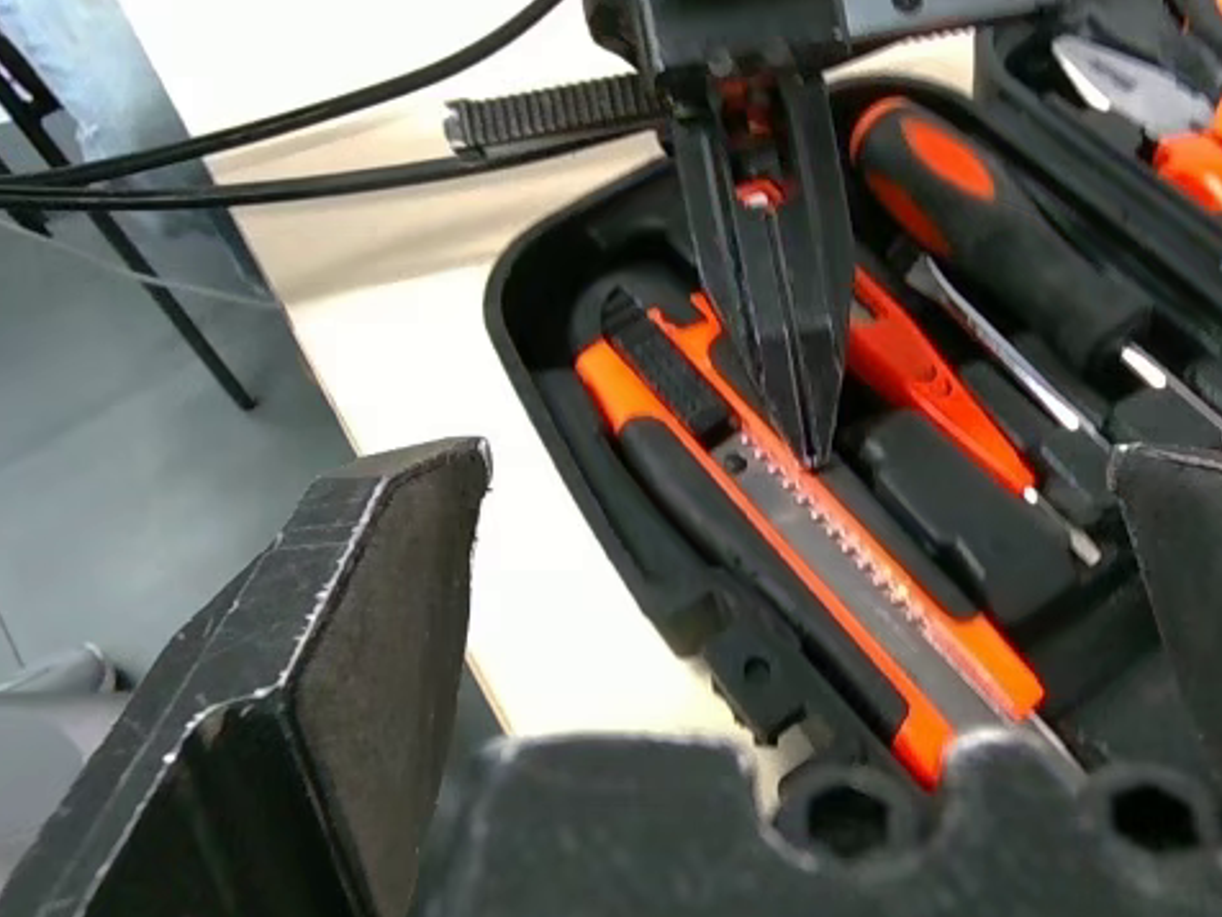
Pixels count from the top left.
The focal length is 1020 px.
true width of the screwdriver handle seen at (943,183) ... 24 millimetres
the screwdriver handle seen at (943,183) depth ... 244 millimetres
